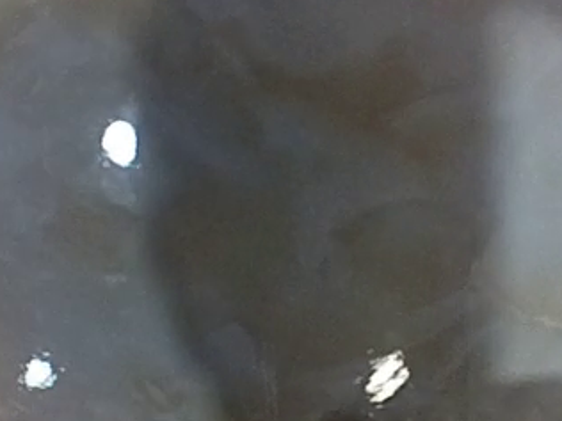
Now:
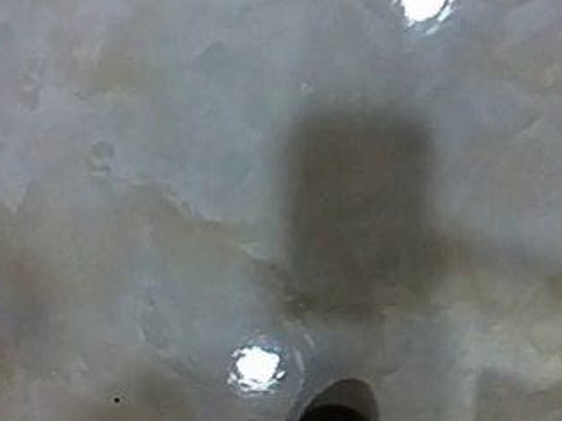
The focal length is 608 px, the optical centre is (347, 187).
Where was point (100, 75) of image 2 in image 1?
out of view
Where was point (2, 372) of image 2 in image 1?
out of view
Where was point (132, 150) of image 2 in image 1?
out of view
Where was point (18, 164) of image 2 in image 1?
out of view
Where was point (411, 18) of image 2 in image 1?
out of view
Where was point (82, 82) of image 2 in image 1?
out of view
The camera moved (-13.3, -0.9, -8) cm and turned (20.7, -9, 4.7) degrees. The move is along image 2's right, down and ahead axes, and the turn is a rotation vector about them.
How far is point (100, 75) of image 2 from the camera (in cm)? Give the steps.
Same point in image 1: out of view, so can't triangulate
Estimated depth ~ 14.5 cm
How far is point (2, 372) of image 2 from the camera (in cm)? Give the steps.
Same point in image 1: out of view, so can't triangulate
Estimated depth ~ 16.2 cm
